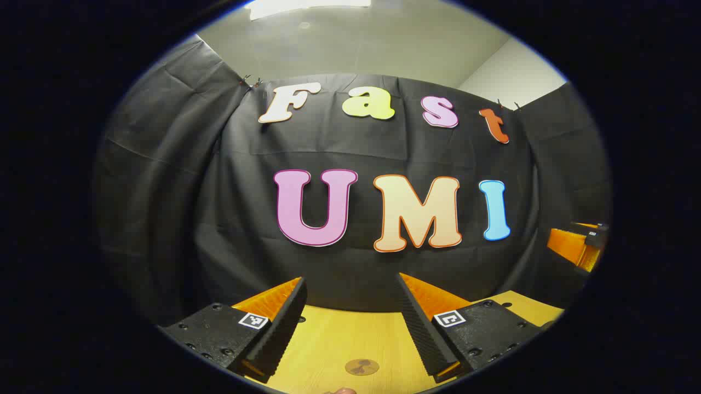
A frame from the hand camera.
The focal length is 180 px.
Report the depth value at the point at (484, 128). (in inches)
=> ~28.5 in
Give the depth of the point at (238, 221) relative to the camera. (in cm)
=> ~71.1 cm
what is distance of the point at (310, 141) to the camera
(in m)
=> ~0.792 m
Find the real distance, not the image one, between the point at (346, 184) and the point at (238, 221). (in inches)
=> ~21.8 in
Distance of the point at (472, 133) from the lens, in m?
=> ~0.723 m
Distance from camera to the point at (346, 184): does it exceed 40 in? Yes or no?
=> no
